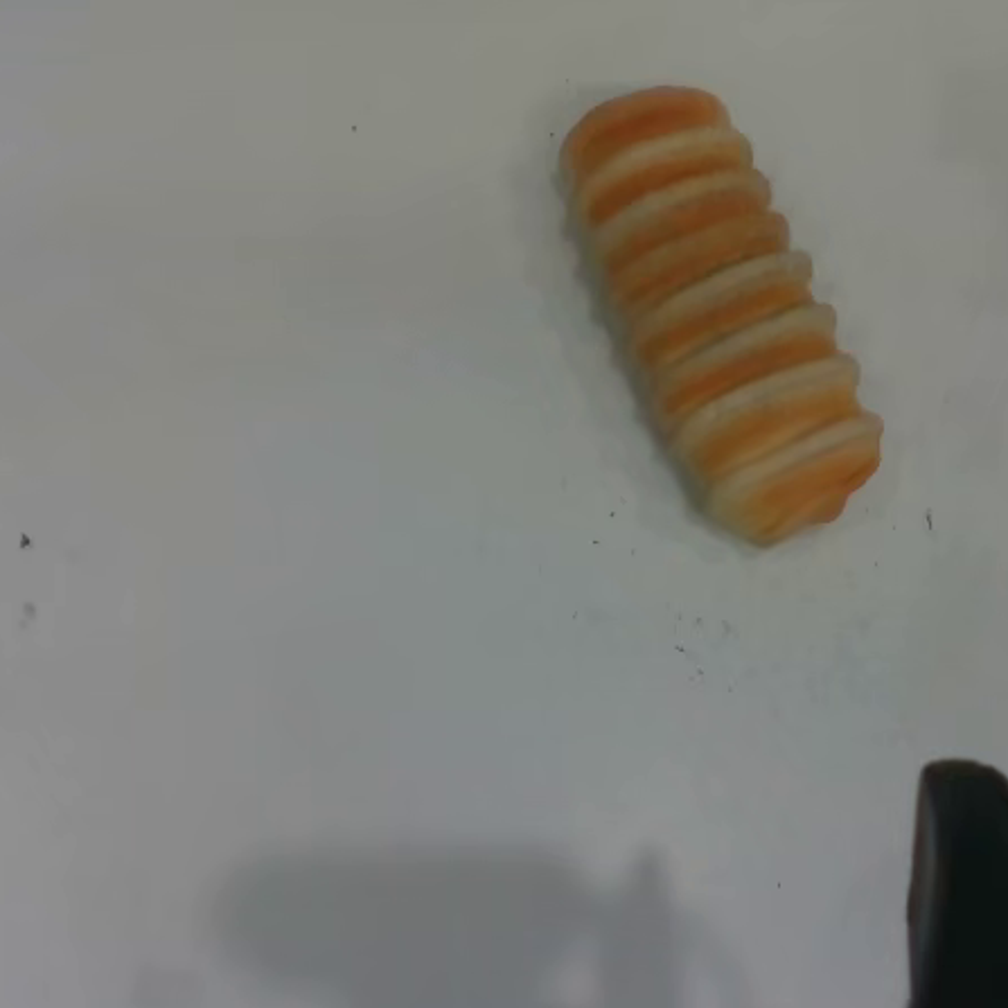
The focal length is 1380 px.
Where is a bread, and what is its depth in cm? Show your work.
Pixel: (749, 388)
Edges: (630, 95), (810, 523)
Apparent span = sqrt((810 - 630)**2 + (523 - 95)**2) = 464 px
Actual span ~ 14.4 cm
Depth = focal length * actual span / apparent span = 1380 * 14.4 / 464 = 42.8 cm
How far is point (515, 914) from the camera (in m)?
0.398
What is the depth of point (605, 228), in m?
0.422
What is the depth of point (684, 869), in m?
0.409
